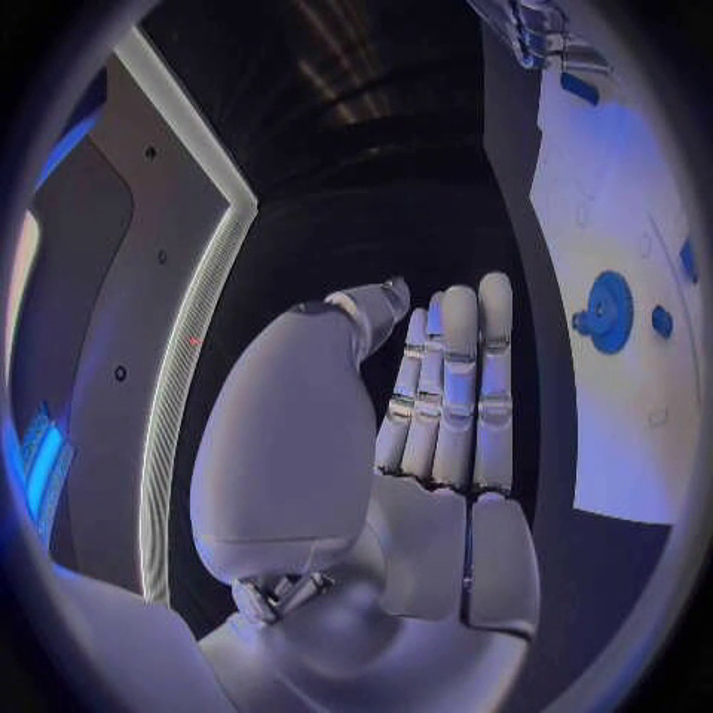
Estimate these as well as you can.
(1) Say the depth of pixel (274, 210).
Solution: 122.7 centimeters.
(2) Which is more close to camera, pixel (294, 268) or pixel (479, 210)?
Solution: Pixel (479, 210).
(3) Check if pixel (370, 223) is closer to camera than pixel (254, 153). True or false?
Solution: True.
(4) If you measured straight from pixel (213, 178) to pixel (274, 210) with a ruler, what would you get?
Solution: 54.4 centimeters.
(5) How far back from the lens is pixel (213, 178)?
Solution: 101.5 centimeters.
